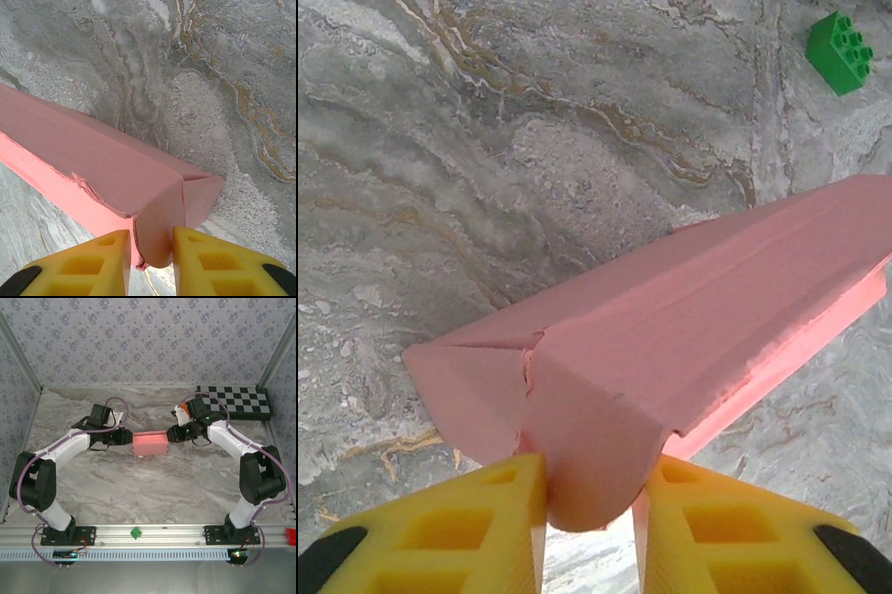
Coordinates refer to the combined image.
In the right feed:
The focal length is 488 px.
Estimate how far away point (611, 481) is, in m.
0.08
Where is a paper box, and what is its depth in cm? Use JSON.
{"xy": [711, 309], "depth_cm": 10.8}
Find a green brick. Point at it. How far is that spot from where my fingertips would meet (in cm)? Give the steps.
Where the fingertips would meet: at (588, 480), depth ~ 9.3 cm
Green brick: at (838, 52), depth ~ 33.9 cm
Ahead = object depth - fingertip depth = 33.9 - 9.3 = 24.6 cm
Right of the fingertips ~ 18.0 cm
Down from the fingertips ~ -20.8 cm
Distance = sqrt(ahead**2 + right**2 + down**2) = sqrt(24.6**2 + 18.0**2 + (-20.8)**2) = 36.9 cm
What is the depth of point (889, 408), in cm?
38.1
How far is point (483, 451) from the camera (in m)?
0.15
